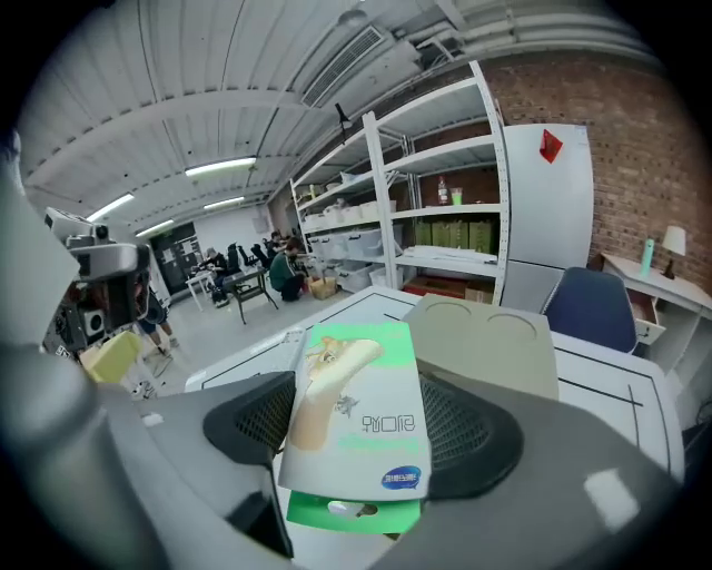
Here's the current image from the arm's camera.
Q1. Give the depth of pixel [434, 263] relative to the camera.
(1) 0.77 metres
(2) 1.32 metres
(3) 0.45 metres
(4) 2.26 metres
A1. (2) 1.32 metres

Q2. distance from camera to pixel [259, 304]?
(1) 2.72 metres
(2) 5.23 metres
A2. (1) 2.72 metres

Q3. the depth at pixel [453, 317]?
(1) 0.26 metres
(2) 0.49 metres
A3. (1) 0.26 metres

Q4. Along the viewing direction, how far away is pixel [248, 228]?
(1) 3.71 metres
(2) 5.40 metres
(3) 2.54 metres
(4) 7.87 metres
A4. (2) 5.40 metres

Q5. Estimate the true distance between pixel [259, 304] and pixel [491, 377].
(1) 1.57 metres
(2) 3.17 metres
(3) 2.23 metres
(4) 4.49 metres
A5. (2) 3.17 metres

Q6. I need the depth offset of pixel [439, 203] relative to pixel [491, 377], please.
(1) 9.09 metres
(2) 2.09 metres
(3) 1.00 metres
(4) 4.36 metres
A6. (3) 1.00 metres

Q7. Range to pixel [468, 175]?
(1) 0.14 metres
(2) 0.60 metres
(3) 1.26 metres
(4) 0.29 metres
A7. (3) 1.26 metres

